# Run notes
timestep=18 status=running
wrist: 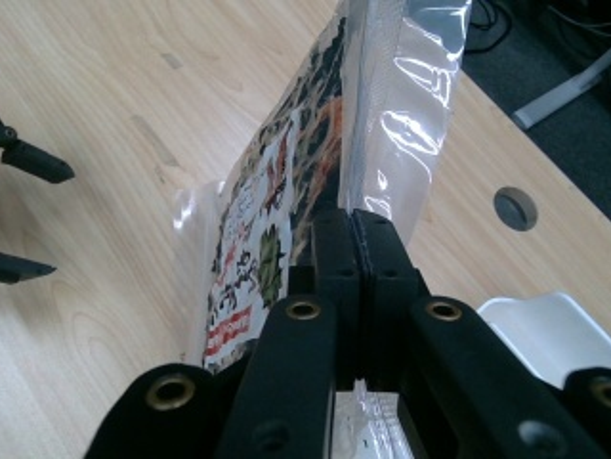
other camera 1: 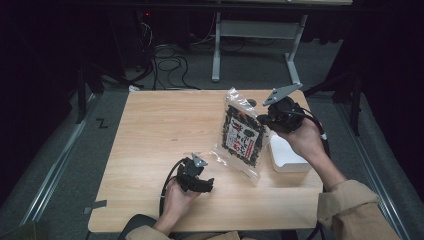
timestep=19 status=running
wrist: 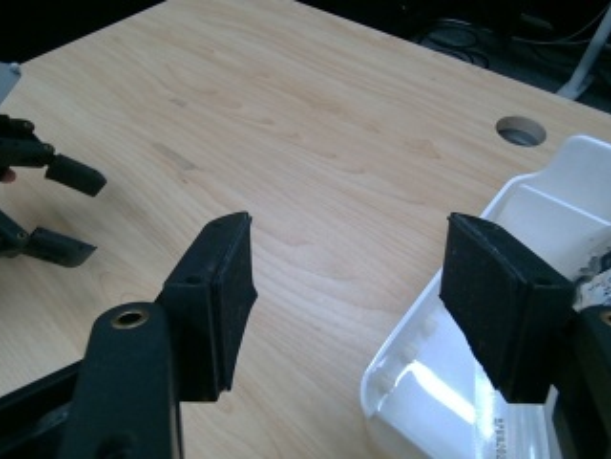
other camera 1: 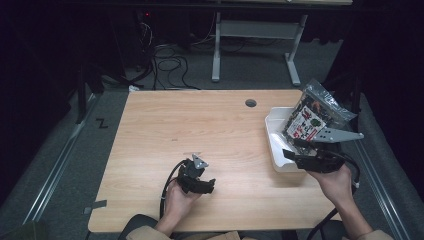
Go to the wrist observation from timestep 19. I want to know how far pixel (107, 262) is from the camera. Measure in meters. It's 0.334 m away.
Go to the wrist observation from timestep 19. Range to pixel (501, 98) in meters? That's 0.451 m.
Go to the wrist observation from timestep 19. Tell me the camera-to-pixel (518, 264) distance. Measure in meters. It's roughly 0.076 m from the lens.
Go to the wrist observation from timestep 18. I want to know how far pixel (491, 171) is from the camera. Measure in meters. Looks like 0.423 m.
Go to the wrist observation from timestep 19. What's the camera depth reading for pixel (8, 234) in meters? It's roughly 0.257 m from the lens.
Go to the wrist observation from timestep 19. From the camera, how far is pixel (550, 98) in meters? The depth is 0.449 m.
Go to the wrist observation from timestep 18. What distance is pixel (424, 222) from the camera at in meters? Somewhere near 0.383 m.
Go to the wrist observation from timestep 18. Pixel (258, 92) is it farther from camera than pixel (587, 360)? yes
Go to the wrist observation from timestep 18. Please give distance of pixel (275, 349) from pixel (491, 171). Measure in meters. Around 0.417 m.
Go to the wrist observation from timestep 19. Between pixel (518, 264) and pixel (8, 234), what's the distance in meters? Roughly 0.287 m.
